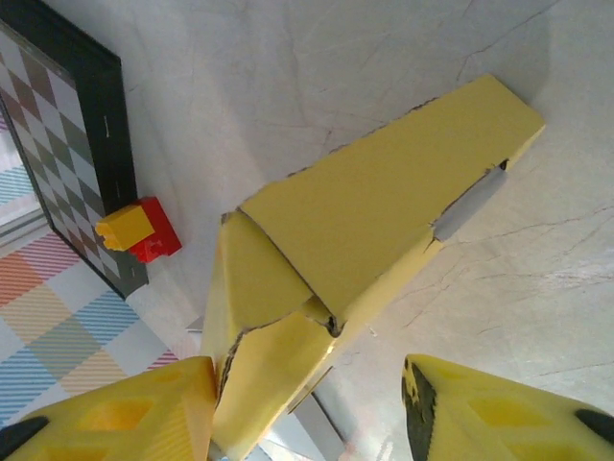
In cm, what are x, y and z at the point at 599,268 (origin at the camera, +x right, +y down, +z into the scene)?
(13.2, 1.6, 16.6)

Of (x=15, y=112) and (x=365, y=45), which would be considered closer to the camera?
(x=365, y=45)

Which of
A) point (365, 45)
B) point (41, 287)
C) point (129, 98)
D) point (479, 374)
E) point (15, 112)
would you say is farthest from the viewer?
point (41, 287)

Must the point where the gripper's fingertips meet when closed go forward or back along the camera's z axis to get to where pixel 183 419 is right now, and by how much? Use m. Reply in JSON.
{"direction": "back", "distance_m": 0.022}

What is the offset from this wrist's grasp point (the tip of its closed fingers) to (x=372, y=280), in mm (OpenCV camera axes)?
(14, -24, -10)

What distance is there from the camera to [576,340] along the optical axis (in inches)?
7.52

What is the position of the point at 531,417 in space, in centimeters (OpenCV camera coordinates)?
(4.0, 3.2, 6.5)

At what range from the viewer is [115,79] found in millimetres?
312

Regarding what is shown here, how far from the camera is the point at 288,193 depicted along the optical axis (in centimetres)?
9.1

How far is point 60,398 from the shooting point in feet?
2.154

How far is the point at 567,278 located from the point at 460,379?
0.139 meters

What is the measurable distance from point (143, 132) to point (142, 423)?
0.329 meters

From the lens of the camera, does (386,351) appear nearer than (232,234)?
No

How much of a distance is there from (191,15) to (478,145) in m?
0.199

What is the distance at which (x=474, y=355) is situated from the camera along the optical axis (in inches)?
9.45

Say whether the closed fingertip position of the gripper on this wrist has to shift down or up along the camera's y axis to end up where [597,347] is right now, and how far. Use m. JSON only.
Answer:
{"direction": "down", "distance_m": 0.022}

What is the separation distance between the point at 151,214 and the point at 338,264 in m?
0.355

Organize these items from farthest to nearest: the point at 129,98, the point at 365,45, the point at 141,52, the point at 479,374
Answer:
the point at 129,98
the point at 141,52
the point at 365,45
the point at 479,374

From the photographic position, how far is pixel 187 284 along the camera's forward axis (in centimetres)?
47.7

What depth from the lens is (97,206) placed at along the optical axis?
1.326 ft

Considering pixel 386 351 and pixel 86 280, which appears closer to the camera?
pixel 386 351

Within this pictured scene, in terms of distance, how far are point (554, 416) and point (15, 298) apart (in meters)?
0.870

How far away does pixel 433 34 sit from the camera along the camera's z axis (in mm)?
157

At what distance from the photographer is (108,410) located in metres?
0.071

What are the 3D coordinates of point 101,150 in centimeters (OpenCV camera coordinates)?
(-18.6, -7.5, 34.5)

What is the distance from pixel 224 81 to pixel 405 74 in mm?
126

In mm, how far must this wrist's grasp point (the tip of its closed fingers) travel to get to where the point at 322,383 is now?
325
